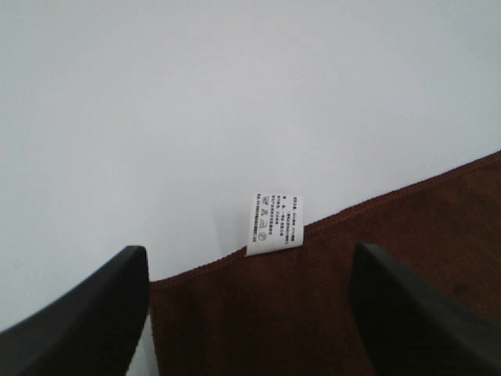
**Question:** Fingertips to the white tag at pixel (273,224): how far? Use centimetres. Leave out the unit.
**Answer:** 8.9

